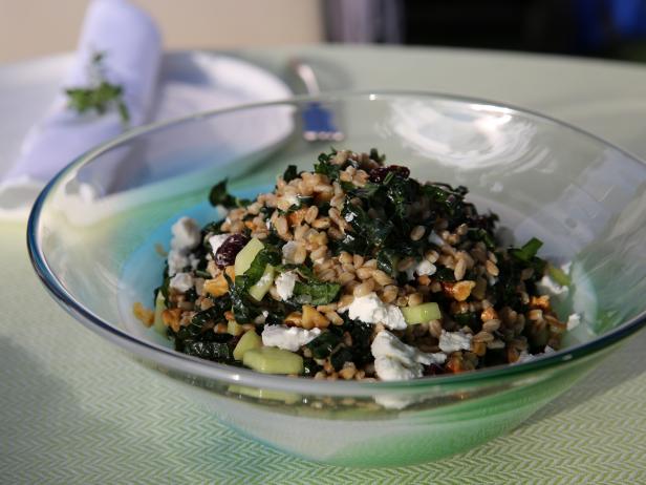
End to end, the salad @ [354, 278] spans about 16 cm.
The length of the crumbled feta cheese @ [400, 358] is about 3 cm.
The 3D distance between the green herb sprig @ [99, 93] and the salad @ [354, 278] comes to 33 cm.
The real-world length of the diced celery @ [273, 360] comes to approximately 2 cm.
Between the salad @ [354, 278] and the green herb sprig @ [99, 93], the nearer to the camera turns out to be the salad.
